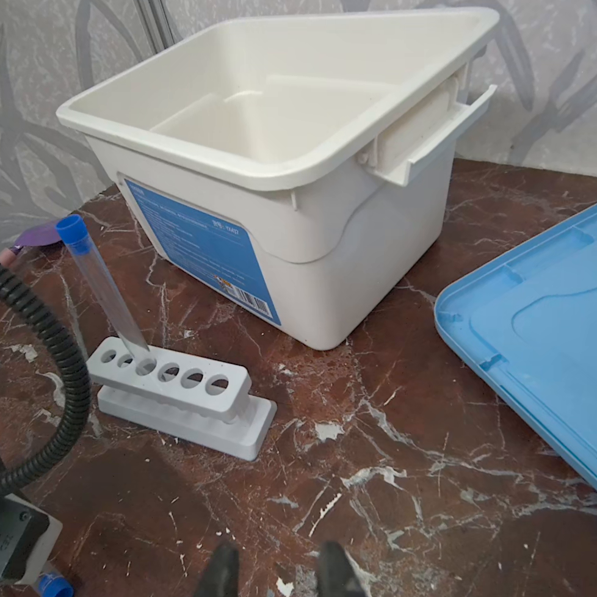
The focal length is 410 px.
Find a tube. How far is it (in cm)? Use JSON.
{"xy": [74, 231], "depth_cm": 24.4}
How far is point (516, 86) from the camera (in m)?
0.452
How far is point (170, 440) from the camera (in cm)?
33.1
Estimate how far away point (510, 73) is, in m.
0.449
